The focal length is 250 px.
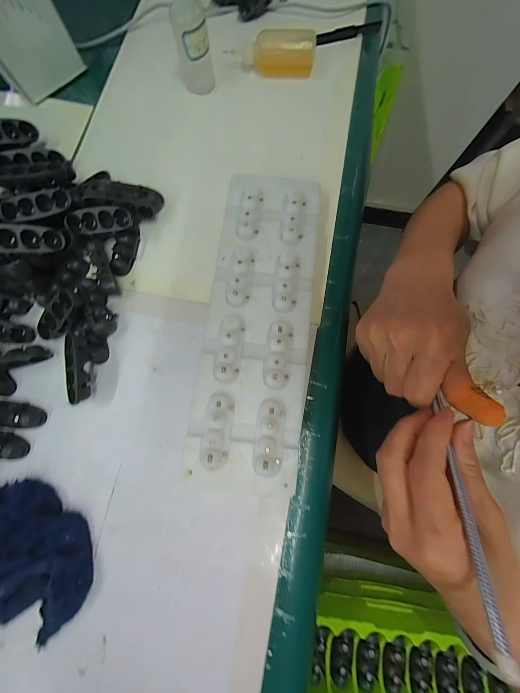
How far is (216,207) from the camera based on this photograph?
0.977ft

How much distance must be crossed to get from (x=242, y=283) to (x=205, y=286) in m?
0.047

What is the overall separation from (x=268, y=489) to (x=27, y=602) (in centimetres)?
21.1

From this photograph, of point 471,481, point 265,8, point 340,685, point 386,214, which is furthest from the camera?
point 386,214

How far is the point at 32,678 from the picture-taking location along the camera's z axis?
201mm

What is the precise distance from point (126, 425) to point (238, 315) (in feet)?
0.494

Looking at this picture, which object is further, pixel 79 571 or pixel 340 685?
pixel 340 685

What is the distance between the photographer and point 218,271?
25.7 cm

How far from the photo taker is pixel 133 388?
25.2 cm

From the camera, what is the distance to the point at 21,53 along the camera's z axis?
29.0 centimetres

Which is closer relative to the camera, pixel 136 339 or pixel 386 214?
pixel 136 339

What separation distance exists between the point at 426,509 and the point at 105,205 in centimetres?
35.0

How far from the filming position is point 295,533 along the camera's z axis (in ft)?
0.733

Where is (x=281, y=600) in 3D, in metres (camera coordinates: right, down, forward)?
(0.018, 0.214, 0.214)

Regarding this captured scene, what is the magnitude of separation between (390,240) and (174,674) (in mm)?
1417

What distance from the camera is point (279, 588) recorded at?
8.47 inches

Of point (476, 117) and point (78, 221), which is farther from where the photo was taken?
point (476, 117)

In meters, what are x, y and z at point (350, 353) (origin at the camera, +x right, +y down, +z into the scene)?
(0.142, 0.012, 0.402)

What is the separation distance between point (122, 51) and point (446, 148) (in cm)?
115.5

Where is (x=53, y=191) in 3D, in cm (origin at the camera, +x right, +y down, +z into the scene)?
(-19.6, -14.7, 24.2)

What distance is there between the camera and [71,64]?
32.0 centimetres

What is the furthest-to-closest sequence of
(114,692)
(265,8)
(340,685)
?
(265,8)
(340,685)
(114,692)

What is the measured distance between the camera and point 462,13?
0.640 metres
